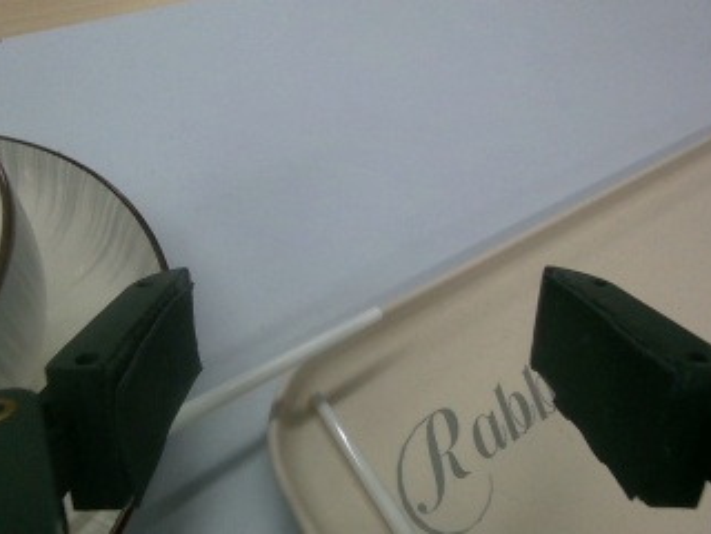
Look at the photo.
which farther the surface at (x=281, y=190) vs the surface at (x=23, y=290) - the surface at (x=281, y=190)
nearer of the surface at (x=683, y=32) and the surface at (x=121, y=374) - the surface at (x=121, y=374)
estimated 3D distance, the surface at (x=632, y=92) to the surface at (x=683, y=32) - 3.9 inches
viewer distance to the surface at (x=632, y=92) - 11.7 inches
